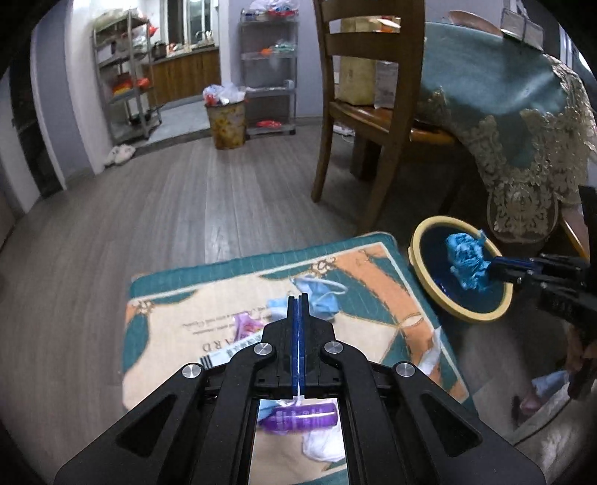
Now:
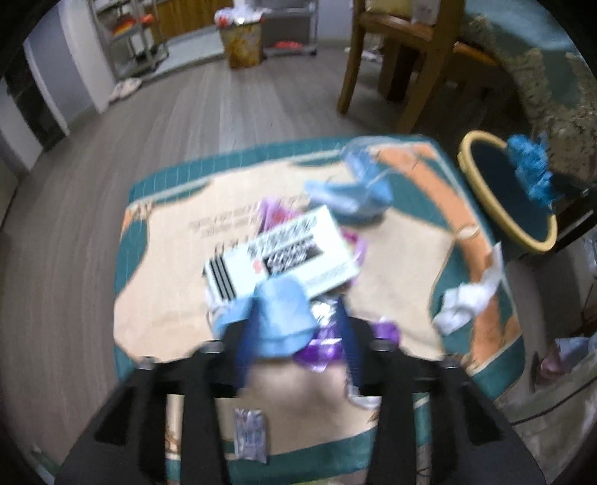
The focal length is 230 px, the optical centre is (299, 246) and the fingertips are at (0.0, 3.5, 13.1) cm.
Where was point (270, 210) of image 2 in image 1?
[242, 324]
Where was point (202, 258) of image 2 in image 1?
[194, 353]
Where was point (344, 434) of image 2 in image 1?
[305, 479]
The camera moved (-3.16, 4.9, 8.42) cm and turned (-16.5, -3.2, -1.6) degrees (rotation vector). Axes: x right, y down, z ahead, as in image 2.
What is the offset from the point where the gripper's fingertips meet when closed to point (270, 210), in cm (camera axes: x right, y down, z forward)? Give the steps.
In image 1: (242, 324)
Lens distortion: too large to triangulate
Estimated depth: about 22.4 cm
Right of the camera = (x - centre x) * depth / focal length = (270 - 299) * 22.4 / 230 = -2.8 cm
Down from the camera = (y - centre y) * depth / focal length = (210 - 246) * 22.4 / 230 = -3.5 cm
Offset = (right, down, depth) - fingertips = (-2.8, -3.5, 22.4) - (0.0, 3.5, 13.1) = (-2.8, -7.0, 9.3) cm
Is that point where the fingertips would close? no
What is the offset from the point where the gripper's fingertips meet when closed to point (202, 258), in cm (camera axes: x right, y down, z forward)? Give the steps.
In image 1: (194, 353)
Lens distortion: too large to triangulate
Estimated depth: about 23.8 cm
Right of the camera: about -10.7 cm
Down from the camera: about 1.3 cm
Offset = (right, down, depth) - fingertips = (-10.7, 1.3, 23.8) - (0.0, 3.5, 13.1) = (-10.7, -2.2, 10.7) cm
Is that point where the fingertips would close? no
